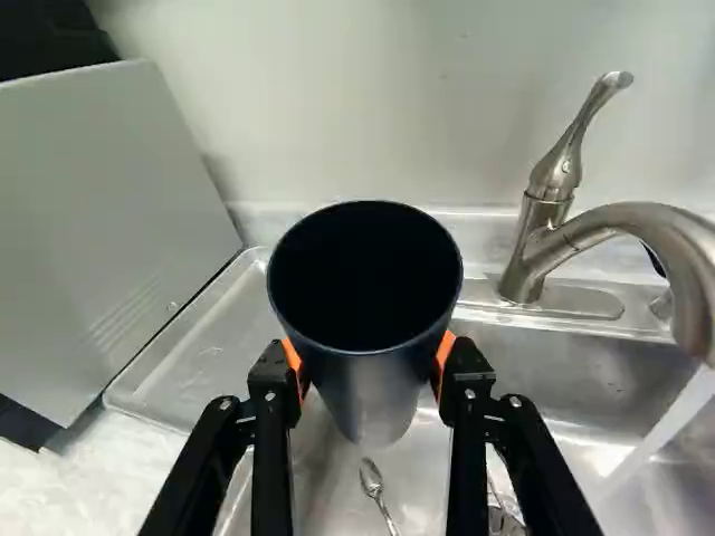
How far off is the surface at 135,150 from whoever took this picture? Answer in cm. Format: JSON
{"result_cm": 32.0}

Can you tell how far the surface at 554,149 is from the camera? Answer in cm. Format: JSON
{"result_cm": 26.4}

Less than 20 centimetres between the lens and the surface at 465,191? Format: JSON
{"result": false}

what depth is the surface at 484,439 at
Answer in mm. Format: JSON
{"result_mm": 103}

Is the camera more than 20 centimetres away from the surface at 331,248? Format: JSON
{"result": false}

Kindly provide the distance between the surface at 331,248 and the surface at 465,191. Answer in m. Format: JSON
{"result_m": 0.337}

